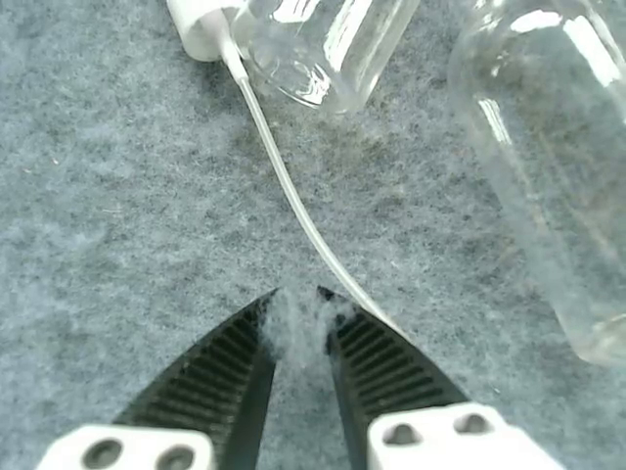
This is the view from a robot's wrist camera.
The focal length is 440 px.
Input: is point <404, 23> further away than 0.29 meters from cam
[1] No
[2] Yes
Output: 1
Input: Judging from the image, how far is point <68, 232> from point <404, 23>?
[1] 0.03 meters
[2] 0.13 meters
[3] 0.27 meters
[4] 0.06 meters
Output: 2
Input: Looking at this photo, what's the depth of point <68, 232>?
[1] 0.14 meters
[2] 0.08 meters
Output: 1
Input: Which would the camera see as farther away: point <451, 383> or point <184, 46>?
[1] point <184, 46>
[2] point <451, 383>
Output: 1
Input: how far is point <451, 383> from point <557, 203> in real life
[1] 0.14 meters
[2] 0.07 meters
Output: 2
